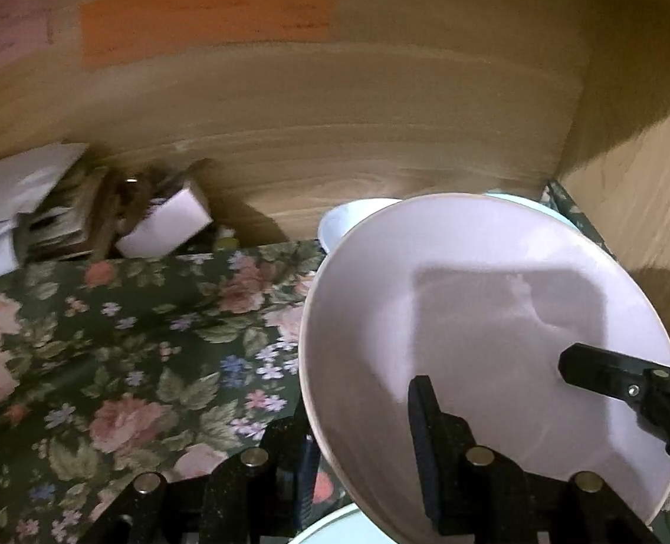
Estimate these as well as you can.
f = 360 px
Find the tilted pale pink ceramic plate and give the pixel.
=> column 481, row 352
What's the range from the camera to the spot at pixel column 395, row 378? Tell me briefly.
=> 13.6 cm.
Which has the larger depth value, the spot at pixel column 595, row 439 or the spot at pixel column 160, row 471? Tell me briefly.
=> The spot at pixel column 160, row 471 is deeper.
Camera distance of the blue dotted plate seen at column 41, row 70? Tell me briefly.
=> I don't see any blue dotted plate in this image.
